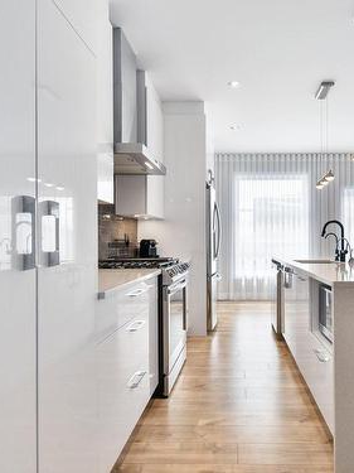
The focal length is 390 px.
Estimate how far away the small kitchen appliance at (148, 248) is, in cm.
412.1
